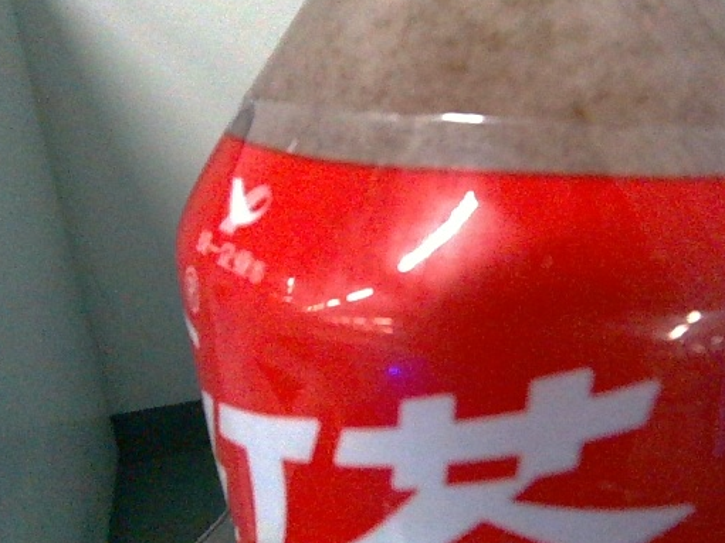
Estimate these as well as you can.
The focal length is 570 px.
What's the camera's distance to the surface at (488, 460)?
The depth is 90 millimetres.

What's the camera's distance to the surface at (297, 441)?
The depth is 100 millimetres.

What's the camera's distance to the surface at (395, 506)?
The depth is 92 millimetres.

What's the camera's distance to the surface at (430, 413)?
The depth is 91 millimetres.

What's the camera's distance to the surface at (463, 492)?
The depth is 90 millimetres.

